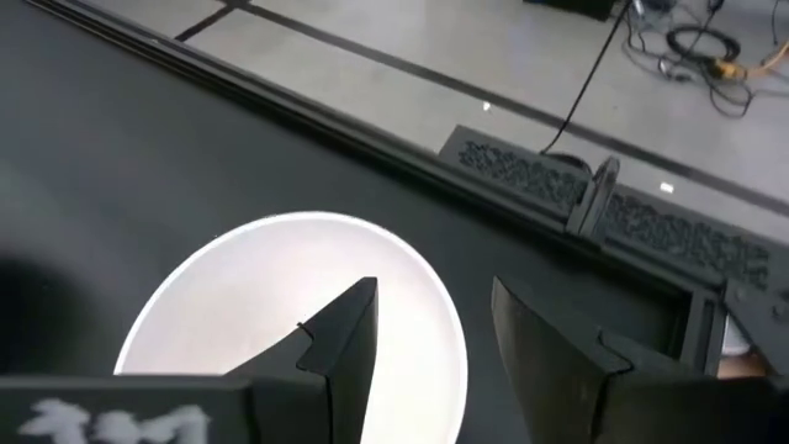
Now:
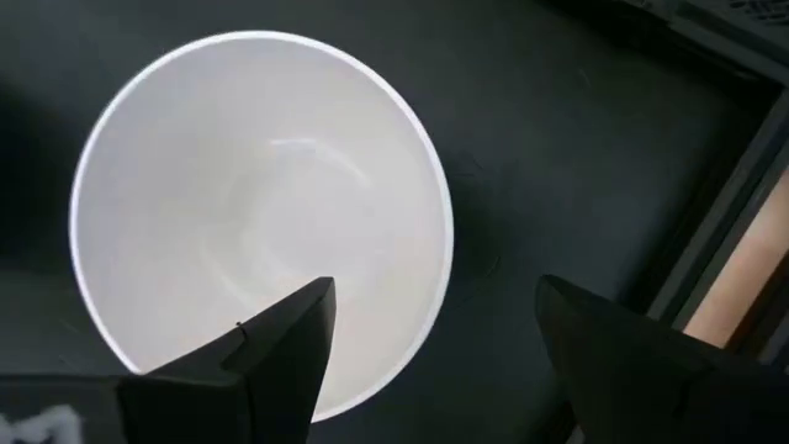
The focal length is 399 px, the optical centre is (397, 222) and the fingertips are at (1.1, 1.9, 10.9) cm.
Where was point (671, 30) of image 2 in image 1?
[602, 252]
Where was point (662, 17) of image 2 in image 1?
[595, 244]
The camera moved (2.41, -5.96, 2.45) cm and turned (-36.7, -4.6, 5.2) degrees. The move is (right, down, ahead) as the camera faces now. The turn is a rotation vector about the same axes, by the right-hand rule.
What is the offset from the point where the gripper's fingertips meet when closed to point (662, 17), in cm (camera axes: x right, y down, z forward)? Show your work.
Same point in image 1: (595, 244)
Lens distortion: small
Without the rotation = (595, 244) rotated by (36.7, 4.6, -5.2) degrees = (676, -77)
Parallax in y = -77 - 17 = -94 px
Pixels from centre = -77 - 222 = -299 px
Depth = (focal length * move down - pixels from centre * move ahead) / parallax = (399 * (-5.96) - (-299) * 2.45) / (-94) = (-2378.04 - (-732.55)) / (-94) = -1645.49 / (-94) = 17.5 cm
Right of the camera ≈ 11.8 cm
Down from the camera ≈ -9.1 cm
Offset = (right, down, depth) - fingertips = (11.8, -9.1, 17.5) - (1.1, 1.9, 10.9) = (10.7, -11.0, 6.6) cm
Between the fingers? no
